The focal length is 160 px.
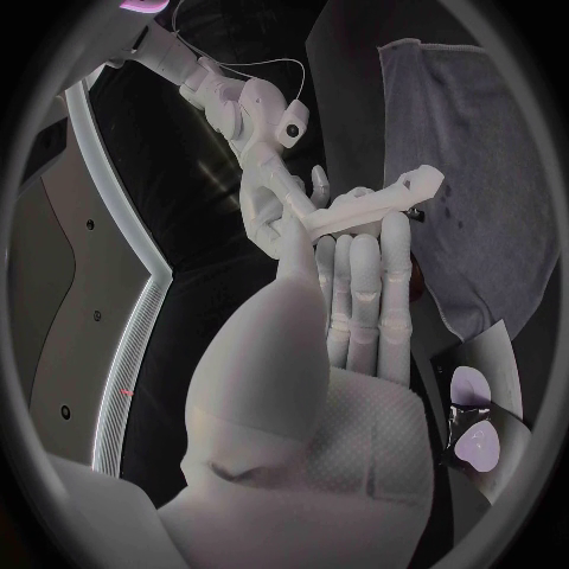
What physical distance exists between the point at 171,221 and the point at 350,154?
4.185 feet

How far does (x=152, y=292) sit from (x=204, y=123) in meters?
1.103

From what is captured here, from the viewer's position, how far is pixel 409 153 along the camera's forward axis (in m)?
0.173

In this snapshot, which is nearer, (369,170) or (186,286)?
(369,170)

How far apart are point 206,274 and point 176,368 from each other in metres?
0.621

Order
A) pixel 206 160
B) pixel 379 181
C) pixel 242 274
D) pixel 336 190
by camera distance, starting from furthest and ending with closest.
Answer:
pixel 242 274 → pixel 206 160 → pixel 336 190 → pixel 379 181

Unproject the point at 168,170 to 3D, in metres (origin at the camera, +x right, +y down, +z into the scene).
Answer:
(-0.787, -0.618, 0.801)

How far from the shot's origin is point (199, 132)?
69.5cm

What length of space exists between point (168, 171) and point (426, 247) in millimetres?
1311

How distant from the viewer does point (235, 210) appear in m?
1.050

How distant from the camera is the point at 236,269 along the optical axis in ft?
3.693

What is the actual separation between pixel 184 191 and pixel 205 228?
0.912 feet

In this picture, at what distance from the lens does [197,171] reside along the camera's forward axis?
2.760 ft

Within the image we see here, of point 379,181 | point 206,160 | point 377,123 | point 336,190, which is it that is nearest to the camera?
point 377,123

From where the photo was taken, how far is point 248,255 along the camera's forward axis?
1.167m

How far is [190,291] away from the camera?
1163mm

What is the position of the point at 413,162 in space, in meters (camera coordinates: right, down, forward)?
(0.195, -0.151, 0.174)

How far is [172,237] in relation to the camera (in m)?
1.132

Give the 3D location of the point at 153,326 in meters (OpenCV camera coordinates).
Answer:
(-1.113, 0.277, 1.057)

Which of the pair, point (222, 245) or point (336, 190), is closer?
point (336, 190)

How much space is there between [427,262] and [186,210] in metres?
1.316

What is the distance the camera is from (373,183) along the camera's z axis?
31.5 centimetres
